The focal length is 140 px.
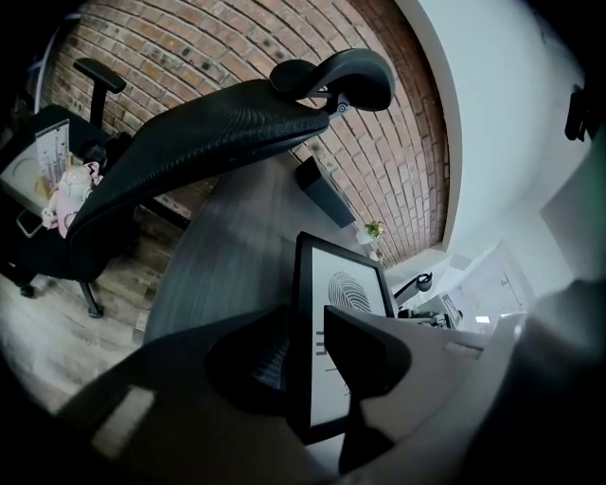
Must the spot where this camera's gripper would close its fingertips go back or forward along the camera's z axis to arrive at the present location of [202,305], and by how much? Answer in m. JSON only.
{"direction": "back", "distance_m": 0.030}

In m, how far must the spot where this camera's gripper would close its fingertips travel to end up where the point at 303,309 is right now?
0.012

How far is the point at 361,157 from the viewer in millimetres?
547

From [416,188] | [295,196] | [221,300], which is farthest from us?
[416,188]

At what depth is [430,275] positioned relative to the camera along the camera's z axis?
1073mm

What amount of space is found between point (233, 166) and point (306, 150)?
53.5 centimetres

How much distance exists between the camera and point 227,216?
0.136 metres

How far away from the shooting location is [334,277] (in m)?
0.157

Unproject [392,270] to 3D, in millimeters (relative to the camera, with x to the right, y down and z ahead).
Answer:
(974, 348, 1446)

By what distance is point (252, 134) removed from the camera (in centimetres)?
6.3

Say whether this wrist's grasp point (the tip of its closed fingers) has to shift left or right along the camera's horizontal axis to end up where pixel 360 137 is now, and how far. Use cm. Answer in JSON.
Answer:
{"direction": "right", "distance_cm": 21.0}

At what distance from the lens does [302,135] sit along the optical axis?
0.073 m

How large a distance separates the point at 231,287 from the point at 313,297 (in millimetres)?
73

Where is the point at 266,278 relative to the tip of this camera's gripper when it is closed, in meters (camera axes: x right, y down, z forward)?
(-0.048, -0.014, 0.028)

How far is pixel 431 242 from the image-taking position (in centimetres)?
118.3

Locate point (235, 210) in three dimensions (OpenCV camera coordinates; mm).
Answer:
(-79, -32, 148)

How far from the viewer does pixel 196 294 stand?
80 millimetres

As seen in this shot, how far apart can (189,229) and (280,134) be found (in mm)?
98

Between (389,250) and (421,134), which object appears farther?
(389,250)

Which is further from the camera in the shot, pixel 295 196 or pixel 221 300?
pixel 295 196

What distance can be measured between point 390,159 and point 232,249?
73.7 centimetres

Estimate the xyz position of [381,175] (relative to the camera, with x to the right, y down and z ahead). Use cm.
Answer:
(36.9, -31.4, 62.0)

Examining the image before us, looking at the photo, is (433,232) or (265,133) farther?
(433,232)

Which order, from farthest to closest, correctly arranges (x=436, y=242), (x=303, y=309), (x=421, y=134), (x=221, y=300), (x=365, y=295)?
(x=436, y=242), (x=421, y=134), (x=365, y=295), (x=303, y=309), (x=221, y=300)

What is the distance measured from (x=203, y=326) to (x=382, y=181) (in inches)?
31.86

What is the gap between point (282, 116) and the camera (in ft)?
0.235

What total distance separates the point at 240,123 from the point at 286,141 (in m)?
0.031
